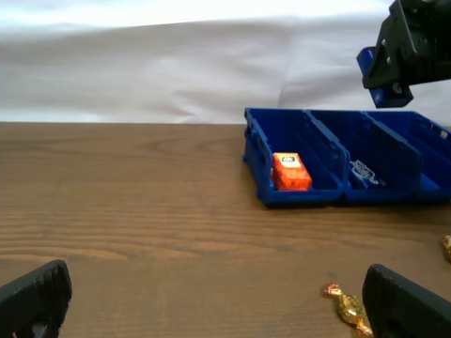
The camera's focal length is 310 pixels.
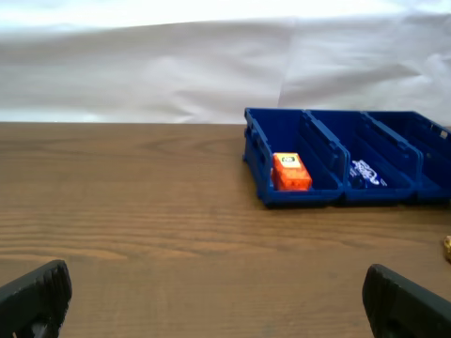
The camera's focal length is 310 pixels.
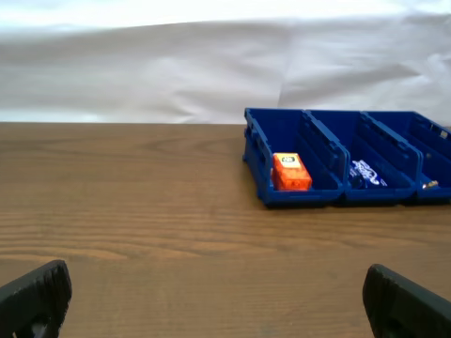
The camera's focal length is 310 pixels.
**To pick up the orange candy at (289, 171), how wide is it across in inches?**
1.8 inches

